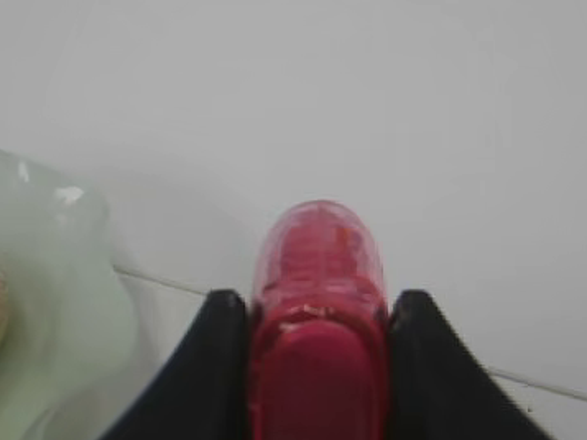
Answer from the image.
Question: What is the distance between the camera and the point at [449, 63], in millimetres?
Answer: Approximately 461 millimetres.

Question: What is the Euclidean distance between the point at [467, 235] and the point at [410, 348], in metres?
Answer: Estimated: 0.275 metres.

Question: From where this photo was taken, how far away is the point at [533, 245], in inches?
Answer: About 14.0 inches.

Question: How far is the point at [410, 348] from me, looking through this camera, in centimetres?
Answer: Approximately 9.8 centimetres.

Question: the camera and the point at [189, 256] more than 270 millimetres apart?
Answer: yep

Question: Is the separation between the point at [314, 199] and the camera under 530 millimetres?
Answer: yep

